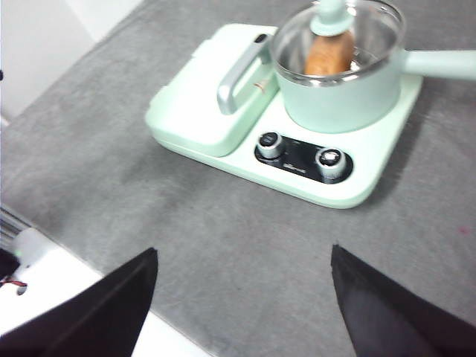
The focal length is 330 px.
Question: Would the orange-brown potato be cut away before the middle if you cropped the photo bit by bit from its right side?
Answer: yes

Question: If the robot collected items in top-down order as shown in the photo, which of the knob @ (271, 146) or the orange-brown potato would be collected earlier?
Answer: the orange-brown potato

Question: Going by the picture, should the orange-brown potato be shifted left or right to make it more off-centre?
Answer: right

